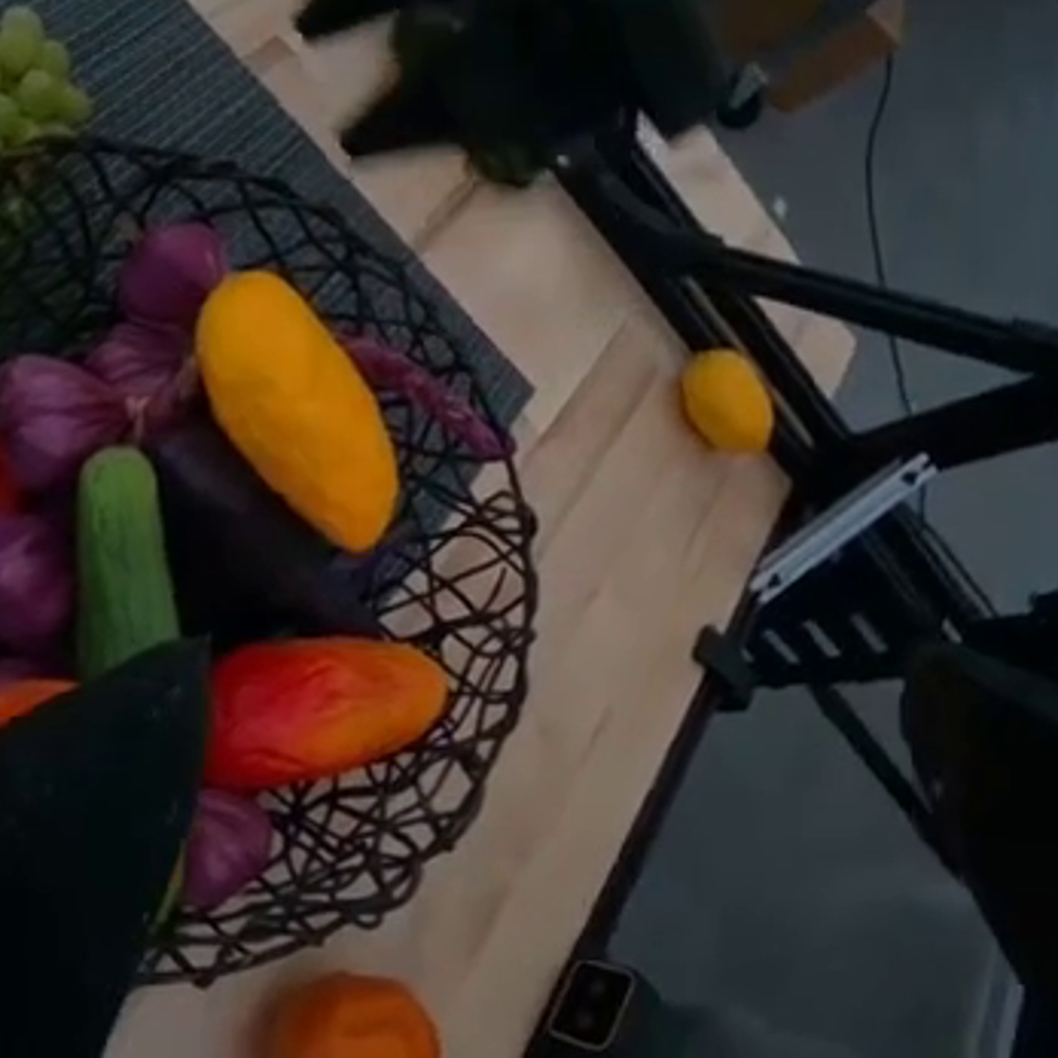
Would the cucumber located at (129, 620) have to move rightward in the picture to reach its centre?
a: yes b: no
a: yes
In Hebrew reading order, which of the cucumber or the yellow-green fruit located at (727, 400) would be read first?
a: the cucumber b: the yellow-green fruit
b: the yellow-green fruit
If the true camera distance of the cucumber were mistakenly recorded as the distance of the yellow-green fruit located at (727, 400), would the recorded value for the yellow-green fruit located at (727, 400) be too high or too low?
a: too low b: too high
a: too low
